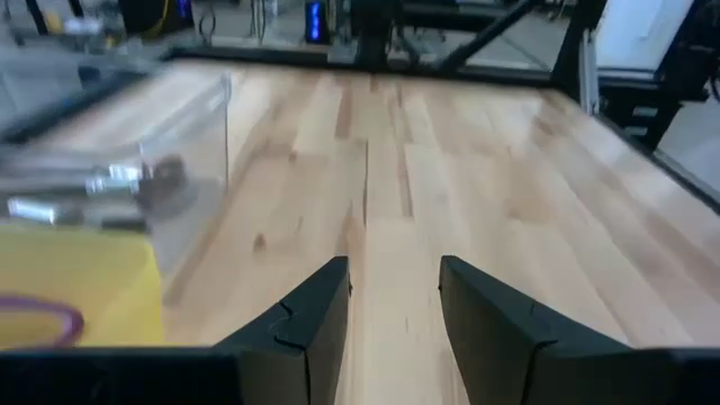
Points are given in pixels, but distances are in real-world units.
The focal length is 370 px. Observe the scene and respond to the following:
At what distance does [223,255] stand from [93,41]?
181.64 inches

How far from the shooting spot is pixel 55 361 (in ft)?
0.113

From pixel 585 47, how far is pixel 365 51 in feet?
1.259

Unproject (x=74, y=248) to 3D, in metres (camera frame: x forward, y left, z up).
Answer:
(0.190, 0.153, -0.022)

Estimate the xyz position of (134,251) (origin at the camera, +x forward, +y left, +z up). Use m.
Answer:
(0.187, 0.119, -0.023)

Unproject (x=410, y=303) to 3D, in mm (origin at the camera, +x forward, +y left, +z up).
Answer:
(250, -32, -67)

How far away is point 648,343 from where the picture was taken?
0.774ft

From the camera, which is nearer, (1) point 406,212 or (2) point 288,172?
(1) point 406,212

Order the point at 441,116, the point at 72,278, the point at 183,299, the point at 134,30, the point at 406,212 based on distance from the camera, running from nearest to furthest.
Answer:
the point at 72,278 → the point at 183,299 → the point at 406,212 → the point at 441,116 → the point at 134,30

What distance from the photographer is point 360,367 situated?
20.9cm

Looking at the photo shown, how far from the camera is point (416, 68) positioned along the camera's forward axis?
0.684 meters

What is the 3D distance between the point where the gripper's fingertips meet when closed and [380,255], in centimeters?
17.7

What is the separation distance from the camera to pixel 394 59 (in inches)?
27.37

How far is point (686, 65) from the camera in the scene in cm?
67.6

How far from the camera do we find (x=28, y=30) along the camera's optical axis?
365.6cm

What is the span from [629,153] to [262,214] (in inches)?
18.73

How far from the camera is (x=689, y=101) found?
689 mm

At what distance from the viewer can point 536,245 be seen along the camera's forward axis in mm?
310

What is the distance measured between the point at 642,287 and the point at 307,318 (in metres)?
0.312

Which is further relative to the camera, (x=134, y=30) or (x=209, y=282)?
(x=134, y=30)

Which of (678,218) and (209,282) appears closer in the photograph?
(209,282)

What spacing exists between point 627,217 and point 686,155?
2853mm

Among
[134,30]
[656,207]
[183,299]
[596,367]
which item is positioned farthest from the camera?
[134,30]

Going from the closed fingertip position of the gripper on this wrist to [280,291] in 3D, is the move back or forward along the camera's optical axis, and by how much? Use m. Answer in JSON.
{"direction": "forward", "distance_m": 0.140}

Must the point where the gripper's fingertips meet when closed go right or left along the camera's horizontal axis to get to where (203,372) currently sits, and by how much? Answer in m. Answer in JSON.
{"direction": "left", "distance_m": 0.026}

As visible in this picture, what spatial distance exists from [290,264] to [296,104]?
1.093ft

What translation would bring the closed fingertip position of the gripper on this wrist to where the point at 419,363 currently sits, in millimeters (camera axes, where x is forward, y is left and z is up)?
(104, -23, -74)
